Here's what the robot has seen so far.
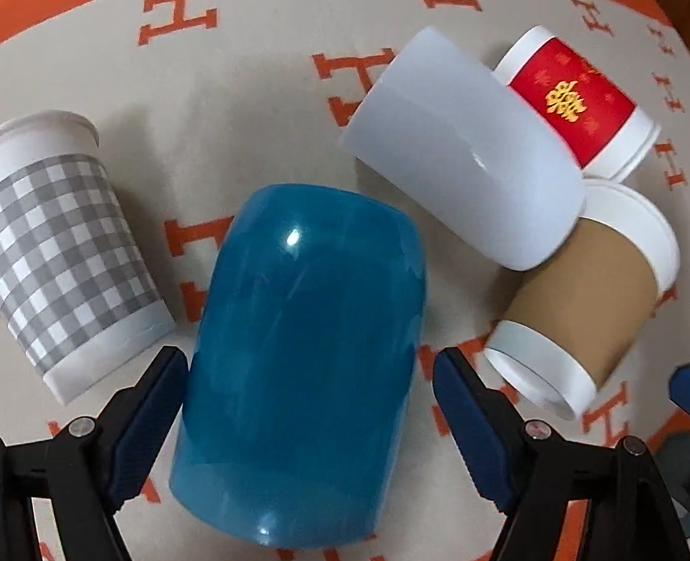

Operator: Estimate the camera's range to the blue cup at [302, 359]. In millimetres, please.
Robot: Roughly 92 mm.
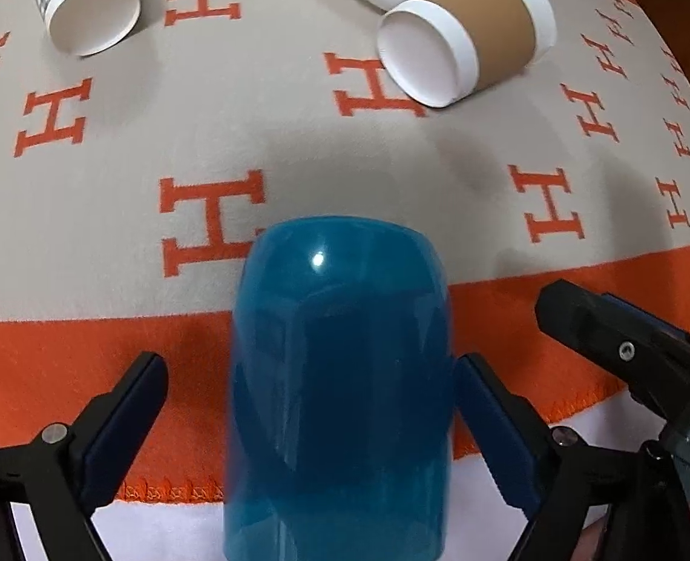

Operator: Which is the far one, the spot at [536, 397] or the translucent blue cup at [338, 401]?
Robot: The spot at [536, 397].
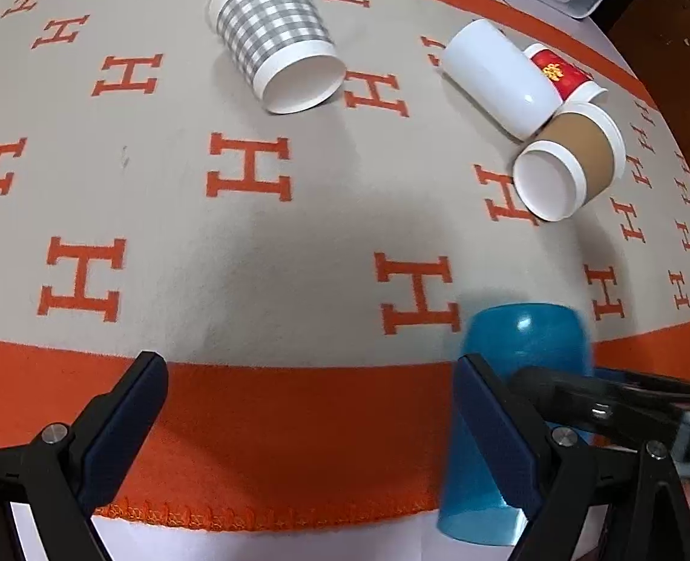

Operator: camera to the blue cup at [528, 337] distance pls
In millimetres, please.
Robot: Roughly 139 mm.
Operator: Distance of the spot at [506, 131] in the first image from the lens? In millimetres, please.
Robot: Roughly 117 mm.
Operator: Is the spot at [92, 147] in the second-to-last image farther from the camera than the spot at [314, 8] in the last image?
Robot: No.
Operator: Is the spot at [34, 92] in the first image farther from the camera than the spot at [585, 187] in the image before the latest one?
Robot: No.
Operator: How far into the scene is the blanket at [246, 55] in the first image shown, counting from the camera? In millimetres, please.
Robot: Roughly 157 mm.
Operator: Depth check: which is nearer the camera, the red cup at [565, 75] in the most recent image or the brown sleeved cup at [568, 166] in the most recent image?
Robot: The brown sleeved cup.
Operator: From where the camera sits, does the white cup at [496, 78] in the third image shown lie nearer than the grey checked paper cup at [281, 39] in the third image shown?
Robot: No.
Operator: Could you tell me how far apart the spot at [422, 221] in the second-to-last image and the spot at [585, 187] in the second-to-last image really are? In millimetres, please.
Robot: Roughly 123 mm.
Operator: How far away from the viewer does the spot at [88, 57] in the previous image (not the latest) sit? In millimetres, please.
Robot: Roughly 144 mm.
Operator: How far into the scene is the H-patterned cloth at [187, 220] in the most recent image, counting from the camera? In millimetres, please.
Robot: Roughly 173 mm.
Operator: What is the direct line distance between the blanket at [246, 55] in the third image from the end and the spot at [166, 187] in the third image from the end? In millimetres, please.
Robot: Roughly 79 mm.
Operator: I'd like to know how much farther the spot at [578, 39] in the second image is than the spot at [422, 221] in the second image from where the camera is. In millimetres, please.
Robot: Roughly 72 mm.
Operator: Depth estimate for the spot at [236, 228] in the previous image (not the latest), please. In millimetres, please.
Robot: Roughly 145 mm.
